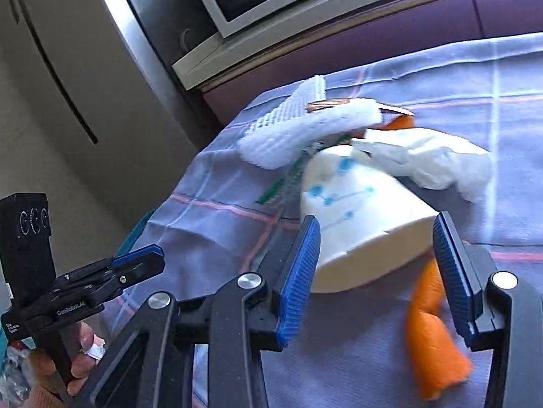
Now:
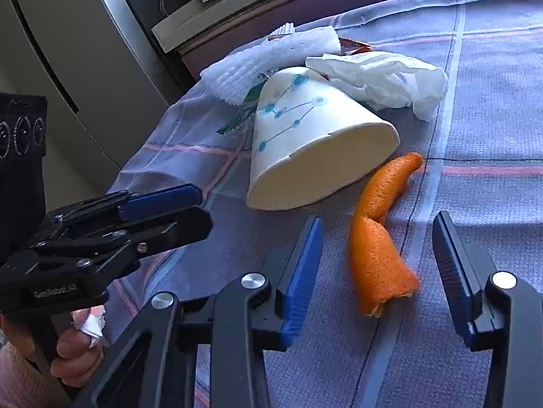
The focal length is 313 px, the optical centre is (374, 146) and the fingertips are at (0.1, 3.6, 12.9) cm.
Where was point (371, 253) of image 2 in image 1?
[430, 345]
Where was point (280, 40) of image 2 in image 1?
[321, 114]
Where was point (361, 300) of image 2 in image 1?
[419, 385]
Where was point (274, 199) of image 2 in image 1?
[329, 286]
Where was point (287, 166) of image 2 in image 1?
[345, 262]
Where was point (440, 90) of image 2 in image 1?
[486, 173]
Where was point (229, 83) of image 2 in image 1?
[267, 153]
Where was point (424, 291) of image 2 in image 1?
[475, 373]
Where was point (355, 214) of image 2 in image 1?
[411, 305]
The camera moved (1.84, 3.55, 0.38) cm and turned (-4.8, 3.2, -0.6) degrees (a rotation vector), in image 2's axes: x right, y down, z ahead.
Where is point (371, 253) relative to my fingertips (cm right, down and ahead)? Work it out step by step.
In image 1: (430, 345)
Lens distortion: too large to triangulate
Depth ≈ 12.0 cm
Right of the camera ≈ -0.1 cm
Down from the camera ≈ 4.3 cm
From the fingertips = (right, down, depth) - fingertips = (-0.1, 4.3, 12.0) - (0.1, 3.6, 12.9) = (-0.2, 0.7, -0.9) cm
Is that point where the fingertips would close? yes
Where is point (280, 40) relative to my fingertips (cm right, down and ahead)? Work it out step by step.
In image 1: (321, 114)
Lens distortion: too large to triangulate
Depth ≈ 21.5 cm
Right of the camera ≈ -6.9 cm
Down from the camera ≈ -7.8 cm
From the fingertips = (right, down, depth) - fingertips = (-6.9, -7.8, 21.5) - (0.1, 3.6, 12.9) = (-7.0, -11.4, 8.6) cm
Is that point where the fingertips would close? no
